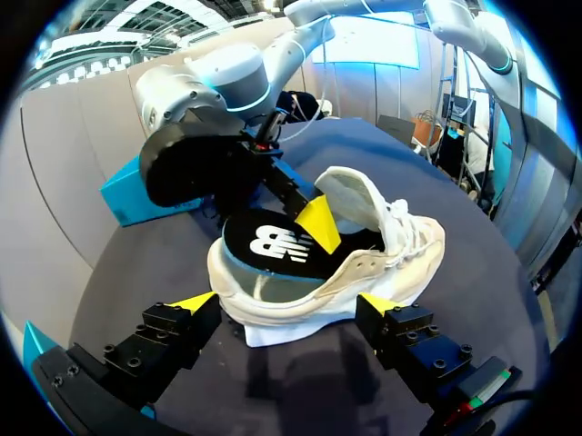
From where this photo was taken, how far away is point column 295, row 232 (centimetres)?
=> Roughly 16.0 cm from the viewpoint.
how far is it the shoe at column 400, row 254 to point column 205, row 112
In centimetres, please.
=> That's roughly 21.6 cm.
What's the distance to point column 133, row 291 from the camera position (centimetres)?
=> The depth is 24.8 cm.
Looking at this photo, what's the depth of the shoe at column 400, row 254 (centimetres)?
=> Maybe 13.7 cm.
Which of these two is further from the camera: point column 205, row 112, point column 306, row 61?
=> It would be point column 306, row 61.
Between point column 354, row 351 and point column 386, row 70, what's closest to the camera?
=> Point column 354, row 351 is the nearer one.
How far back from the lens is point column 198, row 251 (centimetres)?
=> About 30.8 cm from the camera.
